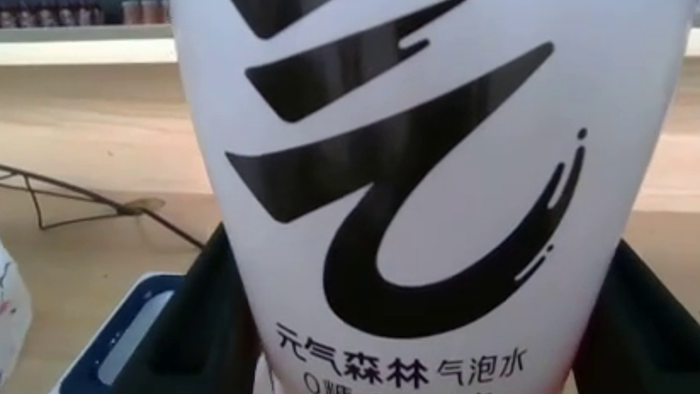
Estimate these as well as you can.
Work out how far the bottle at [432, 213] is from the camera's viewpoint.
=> 6.7cm.
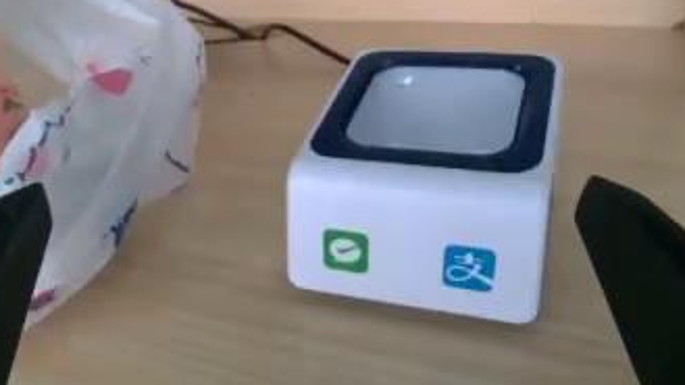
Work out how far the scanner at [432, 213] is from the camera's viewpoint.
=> 25.0cm.
